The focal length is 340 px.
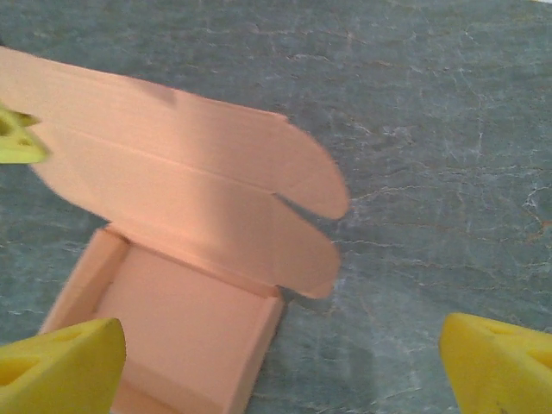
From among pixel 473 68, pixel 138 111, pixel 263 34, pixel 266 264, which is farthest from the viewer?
pixel 263 34

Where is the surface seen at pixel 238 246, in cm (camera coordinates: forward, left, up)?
(21.2, 2.6, -2.6)

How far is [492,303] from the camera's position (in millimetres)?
251

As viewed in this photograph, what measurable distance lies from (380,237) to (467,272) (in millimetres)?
70

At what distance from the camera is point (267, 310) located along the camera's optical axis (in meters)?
0.25

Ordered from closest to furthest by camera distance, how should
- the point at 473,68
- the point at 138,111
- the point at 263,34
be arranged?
the point at 138,111 → the point at 473,68 → the point at 263,34

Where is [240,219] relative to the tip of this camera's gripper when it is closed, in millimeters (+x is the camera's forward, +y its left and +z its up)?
(93, 22, 27)

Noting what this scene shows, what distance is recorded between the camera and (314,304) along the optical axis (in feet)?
0.87

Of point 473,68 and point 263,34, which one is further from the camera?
point 263,34

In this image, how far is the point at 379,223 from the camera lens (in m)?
0.28

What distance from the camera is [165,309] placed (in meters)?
0.28

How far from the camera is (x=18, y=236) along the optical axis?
32.0cm

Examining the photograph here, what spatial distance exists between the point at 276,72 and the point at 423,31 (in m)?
0.17

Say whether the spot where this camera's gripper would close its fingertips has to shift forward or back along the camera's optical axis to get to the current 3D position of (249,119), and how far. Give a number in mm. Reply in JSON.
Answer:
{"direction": "forward", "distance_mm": 39}

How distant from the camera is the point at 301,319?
0.26 metres

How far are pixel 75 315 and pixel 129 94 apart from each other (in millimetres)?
204

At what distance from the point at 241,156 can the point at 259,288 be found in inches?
5.59

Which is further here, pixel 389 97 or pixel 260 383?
pixel 389 97

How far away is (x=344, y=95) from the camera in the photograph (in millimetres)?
343

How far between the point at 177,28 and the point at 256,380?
400 mm

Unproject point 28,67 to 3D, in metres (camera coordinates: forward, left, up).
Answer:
(0.159, 0.119, 0.065)

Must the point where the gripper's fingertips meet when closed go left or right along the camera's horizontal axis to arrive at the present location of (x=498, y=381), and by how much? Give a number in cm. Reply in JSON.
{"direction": "right", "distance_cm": 4.6}

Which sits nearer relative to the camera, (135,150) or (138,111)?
(138,111)

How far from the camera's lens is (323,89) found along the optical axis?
349mm

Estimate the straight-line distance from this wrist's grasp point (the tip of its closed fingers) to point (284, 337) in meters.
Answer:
0.18

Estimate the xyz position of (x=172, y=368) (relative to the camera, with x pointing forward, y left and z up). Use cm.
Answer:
(25.6, 8.2, -12.6)

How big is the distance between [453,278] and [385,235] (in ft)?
0.20
